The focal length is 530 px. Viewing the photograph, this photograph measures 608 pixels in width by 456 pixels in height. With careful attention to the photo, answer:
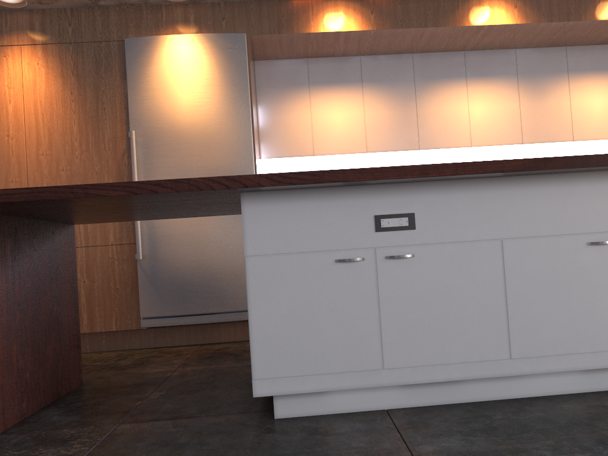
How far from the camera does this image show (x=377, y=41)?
451cm

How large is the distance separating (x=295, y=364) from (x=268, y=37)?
3106 mm

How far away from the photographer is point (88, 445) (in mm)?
1947

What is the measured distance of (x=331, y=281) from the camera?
81.9 inches

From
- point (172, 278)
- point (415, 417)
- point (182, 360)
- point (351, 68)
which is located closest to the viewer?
point (415, 417)

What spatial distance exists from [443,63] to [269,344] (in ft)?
12.1

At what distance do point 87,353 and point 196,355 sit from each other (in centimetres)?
102

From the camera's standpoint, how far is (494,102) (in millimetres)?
4875

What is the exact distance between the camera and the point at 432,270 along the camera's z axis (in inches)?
82.8

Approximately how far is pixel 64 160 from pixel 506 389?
11.8ft

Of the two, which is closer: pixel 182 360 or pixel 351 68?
pixel 182 360

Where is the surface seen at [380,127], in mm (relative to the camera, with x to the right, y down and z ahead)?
(492, -1026, 4808)

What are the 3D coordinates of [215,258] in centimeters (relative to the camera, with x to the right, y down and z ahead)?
(-86, 15, 408)

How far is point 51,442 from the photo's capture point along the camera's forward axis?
6.59 feet

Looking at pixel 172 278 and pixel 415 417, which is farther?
pixel 172 278

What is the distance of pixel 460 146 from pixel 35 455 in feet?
13.4

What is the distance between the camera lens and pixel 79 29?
414 cm

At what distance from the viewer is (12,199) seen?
1907mm

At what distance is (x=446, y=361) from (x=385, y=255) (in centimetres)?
49

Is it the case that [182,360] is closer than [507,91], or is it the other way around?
[182,360]

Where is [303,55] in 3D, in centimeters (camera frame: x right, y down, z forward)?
(-21, -165, 472)

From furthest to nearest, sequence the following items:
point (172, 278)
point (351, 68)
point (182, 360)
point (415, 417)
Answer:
point (351, 68) → point (172, 278) → point (182, 360) → point (415, 417)

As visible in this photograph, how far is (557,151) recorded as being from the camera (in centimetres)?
514
